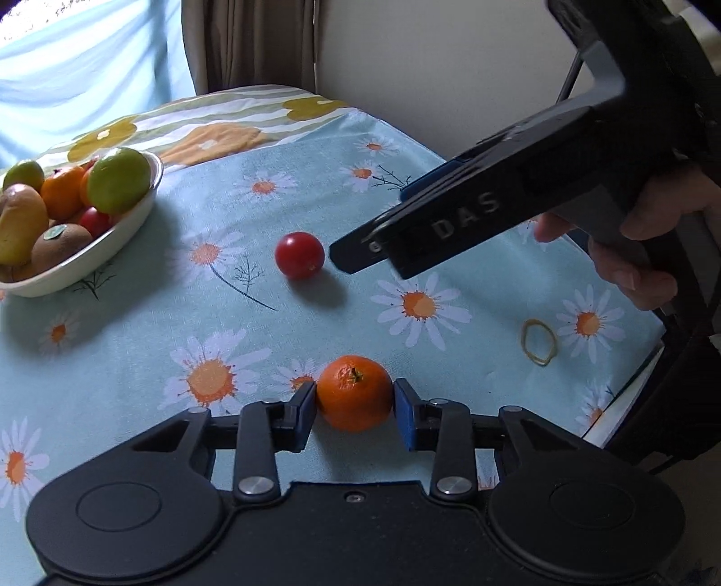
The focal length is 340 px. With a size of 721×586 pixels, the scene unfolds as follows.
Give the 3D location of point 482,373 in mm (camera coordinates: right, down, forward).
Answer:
(75, 36, 187)

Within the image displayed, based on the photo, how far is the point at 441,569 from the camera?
0.041 meters

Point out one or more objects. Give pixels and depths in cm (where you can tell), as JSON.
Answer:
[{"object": "cream bowl", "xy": [113, 239], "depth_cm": 19.2}, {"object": "red tomato", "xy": [300, 255], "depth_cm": 20.5}, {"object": "small orange", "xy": [355, 393], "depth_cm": 13.5}, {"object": "yellow rubber band", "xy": [539, 341]}]

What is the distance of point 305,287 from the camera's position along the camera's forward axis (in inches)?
8.49

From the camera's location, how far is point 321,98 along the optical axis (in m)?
0.966

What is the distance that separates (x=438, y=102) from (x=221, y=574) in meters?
1.038

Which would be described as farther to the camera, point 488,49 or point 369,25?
point 369,25

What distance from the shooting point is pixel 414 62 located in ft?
2.612

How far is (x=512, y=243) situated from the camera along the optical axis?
25.5 cm

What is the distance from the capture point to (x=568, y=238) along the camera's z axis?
0.220 metres

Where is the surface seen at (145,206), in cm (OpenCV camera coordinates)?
(-16.3, -8.3, 21.6)

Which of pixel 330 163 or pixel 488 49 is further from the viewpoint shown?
pixel 488 49

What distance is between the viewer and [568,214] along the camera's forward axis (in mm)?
111

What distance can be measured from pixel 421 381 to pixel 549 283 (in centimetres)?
13.6

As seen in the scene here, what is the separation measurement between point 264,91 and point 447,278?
3.968 feet

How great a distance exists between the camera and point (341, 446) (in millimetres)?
155

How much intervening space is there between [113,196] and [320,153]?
222mm

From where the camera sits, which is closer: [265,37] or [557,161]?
[557,161]
